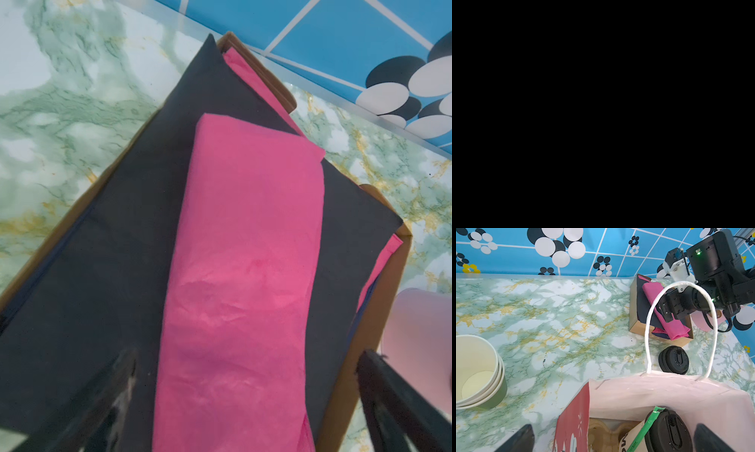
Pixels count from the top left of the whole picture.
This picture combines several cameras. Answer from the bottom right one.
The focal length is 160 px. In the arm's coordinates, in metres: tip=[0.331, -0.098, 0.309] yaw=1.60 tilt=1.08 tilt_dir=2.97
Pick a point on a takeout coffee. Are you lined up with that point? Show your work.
Takeout coffee: at (654, 446)
Going straight down, the gripper lands at: (561, 447)
Gap right in the image ≈ 0.116 m
Gap up in the image ≈ -0.002 m
Image right, in the arm's axes = (cos(yaw), sin(yaw)) = (cos(1.60), sin(1.60)) = (-0.029, 1.000)
Image up, in the arm's axes = (-sin(yaw), cos(yaw)) = (-1.000, -0.029)
Move = gap right × image right + gap up × image up = 0.116 × (-0.029, 1.000) + (-0.002) × (-1.000, -0.029) = (-0.001, 0.116) m
Goal = tip + move = (0.331, -0.098) + (-0.001, 0.116) = (0.330, 0.018) m
Length of the move = √((-0.001)² + 0.116²) = 0.116 m
Lined up (within 0.02 m)? 0.116 ≥ 0.02, so no
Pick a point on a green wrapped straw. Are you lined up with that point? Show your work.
Green wrapped straw: at (632, 446)
Going straight down, the gripper lands at: (561, 447)
Gap right in the image ≈ 0.093 m
Gap up in the image ≈ -0.002 m
Image right, in the arm's axes = (cos(yaw), sin(yaw)) = (cos(1.60), sin(1.60)) = (-0.029, 1.000)
Image up, in the arm's axes = (-sin(yaw), cos(yaw)) = (-1.000, -0.029)
Move = gap right × image right + gap up × image up = 0.093 × (-0.029, 1.000) + (-0.002) × (-1.000, -0.029) = (-0.001, 0.093) m
Goal = tip + move = (0.331, -0.098) + (-0.001, 0.093) = (0.330, -0.005) m
Length of the move = √((-0.001)² + 0.093²) = 0.093 m
Lined up (within 0.02 m)? 0.093 ≥ 0.02, so no
